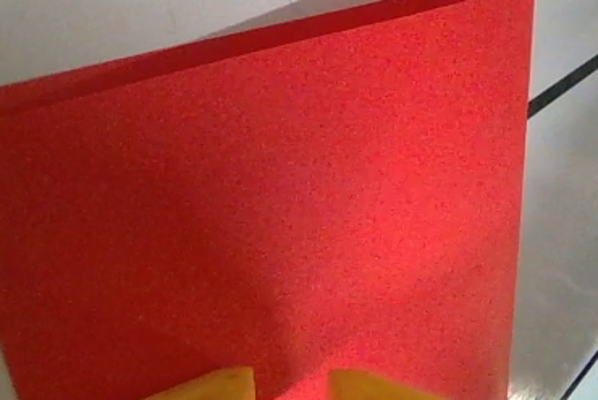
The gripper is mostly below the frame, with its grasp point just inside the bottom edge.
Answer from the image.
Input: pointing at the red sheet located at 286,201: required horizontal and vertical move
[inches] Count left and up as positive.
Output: (+0.0, +1.1)
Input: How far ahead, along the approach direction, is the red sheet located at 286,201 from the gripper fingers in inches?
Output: 0.3
